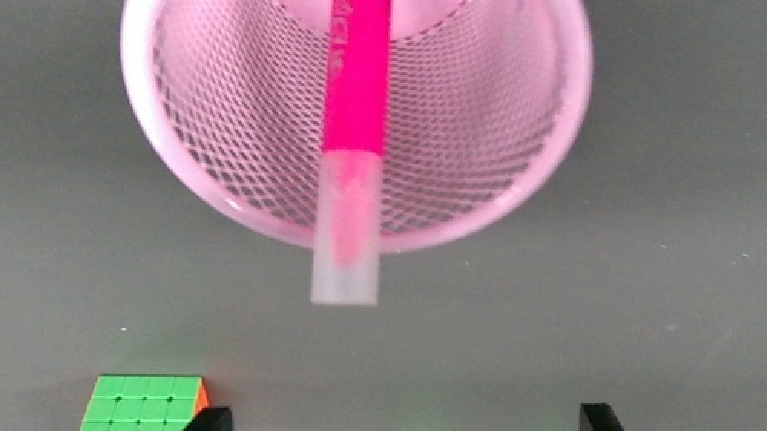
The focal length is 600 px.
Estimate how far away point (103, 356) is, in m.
0.34
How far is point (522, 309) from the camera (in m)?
0.34
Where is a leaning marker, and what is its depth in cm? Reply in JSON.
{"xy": [358, 45], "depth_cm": 13.3}
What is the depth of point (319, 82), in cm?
18.2
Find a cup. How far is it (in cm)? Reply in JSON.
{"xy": [197, 138], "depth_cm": 12.8}
